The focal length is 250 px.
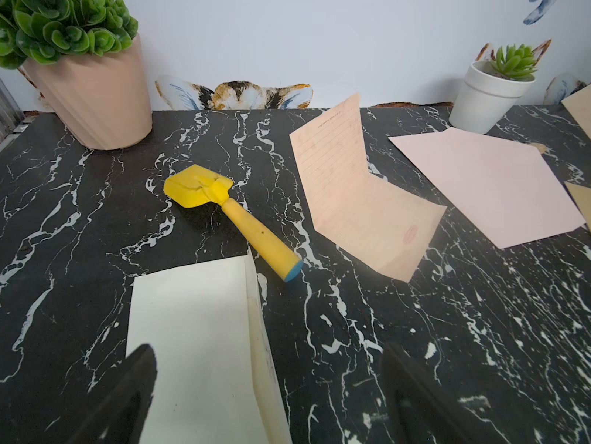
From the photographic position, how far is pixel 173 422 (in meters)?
0.161

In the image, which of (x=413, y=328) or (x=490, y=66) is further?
(x=490, y=66)

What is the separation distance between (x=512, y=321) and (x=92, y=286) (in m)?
0.381

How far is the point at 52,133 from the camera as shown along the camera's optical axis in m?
0.342

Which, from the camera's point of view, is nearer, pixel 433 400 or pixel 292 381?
pixel 433 400

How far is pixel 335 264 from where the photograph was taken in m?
0.260

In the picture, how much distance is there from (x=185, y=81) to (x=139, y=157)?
6.79 inches

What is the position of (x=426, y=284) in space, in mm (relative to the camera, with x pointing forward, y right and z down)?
(259, 126, 57)

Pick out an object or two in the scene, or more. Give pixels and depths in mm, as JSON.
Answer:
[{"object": "white envelope", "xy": [190, 331], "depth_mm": 198}]

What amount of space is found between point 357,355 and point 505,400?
108 mm

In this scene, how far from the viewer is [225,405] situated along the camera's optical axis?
0.562ft

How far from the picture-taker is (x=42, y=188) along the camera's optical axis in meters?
0.272

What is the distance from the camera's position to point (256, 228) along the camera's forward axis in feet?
0.788

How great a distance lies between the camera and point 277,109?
0.457 m

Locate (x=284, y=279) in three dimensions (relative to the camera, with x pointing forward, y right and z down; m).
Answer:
(0.227, -0.012, 0.049)

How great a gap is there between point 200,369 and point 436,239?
271 millimetres

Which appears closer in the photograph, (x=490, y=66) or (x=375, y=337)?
(x=375, y=337)

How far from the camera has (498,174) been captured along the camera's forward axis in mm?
385
